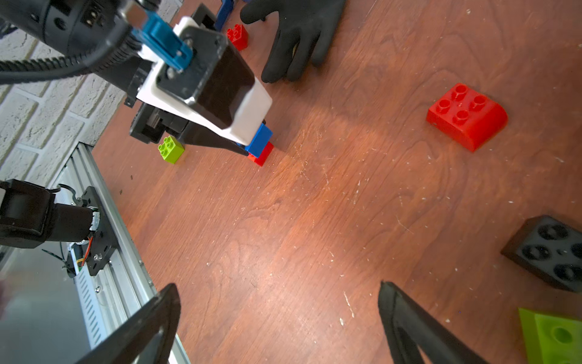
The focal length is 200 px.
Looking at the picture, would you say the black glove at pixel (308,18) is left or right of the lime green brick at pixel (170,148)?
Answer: Right.
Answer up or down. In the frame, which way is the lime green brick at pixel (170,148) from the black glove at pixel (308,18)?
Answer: Down.
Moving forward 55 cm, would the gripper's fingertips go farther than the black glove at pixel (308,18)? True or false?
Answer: True.
